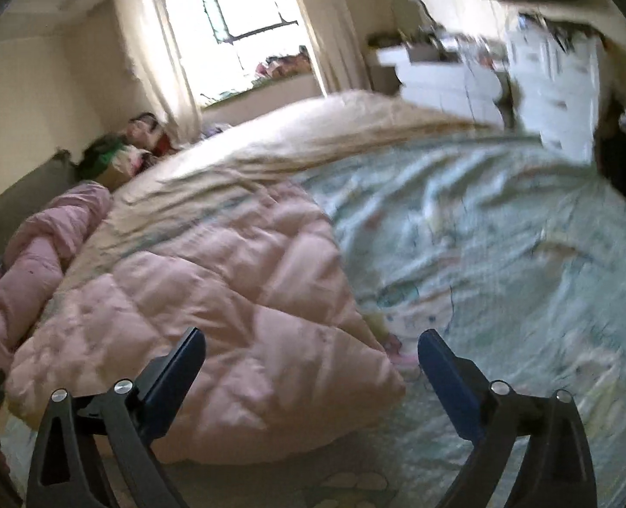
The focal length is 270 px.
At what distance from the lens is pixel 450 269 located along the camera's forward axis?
0.24 metres

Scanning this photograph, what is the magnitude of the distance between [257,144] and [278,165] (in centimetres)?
34.5

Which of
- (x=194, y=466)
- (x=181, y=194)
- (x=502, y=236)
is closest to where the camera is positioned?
(x=194, y=466)

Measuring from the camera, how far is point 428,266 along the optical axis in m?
0.25

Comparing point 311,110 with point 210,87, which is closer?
point 311,110

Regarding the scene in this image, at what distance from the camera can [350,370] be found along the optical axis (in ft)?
0.42

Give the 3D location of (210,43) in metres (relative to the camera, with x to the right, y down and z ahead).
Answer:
(-1.252, -2.584, 2.288)

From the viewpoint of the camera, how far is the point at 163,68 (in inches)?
68.70

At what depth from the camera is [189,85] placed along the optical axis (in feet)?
6.42

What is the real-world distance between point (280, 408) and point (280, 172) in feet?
1.71

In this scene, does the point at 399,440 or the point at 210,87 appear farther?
the point at 210,87

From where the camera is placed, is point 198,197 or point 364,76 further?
point 364,76

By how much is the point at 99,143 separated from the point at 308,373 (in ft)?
7.54

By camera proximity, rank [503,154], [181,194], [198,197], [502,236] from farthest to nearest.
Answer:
1. [181,194]
2. [198,197]
3. [503,154]
4. [502,236]

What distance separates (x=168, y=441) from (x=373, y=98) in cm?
127.6

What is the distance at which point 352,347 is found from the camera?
13.7 centimetres

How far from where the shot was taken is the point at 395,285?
0.25m

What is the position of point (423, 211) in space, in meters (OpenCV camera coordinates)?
(0.146, -0.057, 0.325)

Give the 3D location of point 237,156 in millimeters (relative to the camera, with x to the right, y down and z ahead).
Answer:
(-256, -332, 830)

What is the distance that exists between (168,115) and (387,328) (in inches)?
106.88

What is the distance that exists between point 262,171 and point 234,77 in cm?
268.6

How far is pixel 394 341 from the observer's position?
20.8cm

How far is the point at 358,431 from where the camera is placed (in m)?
0.15
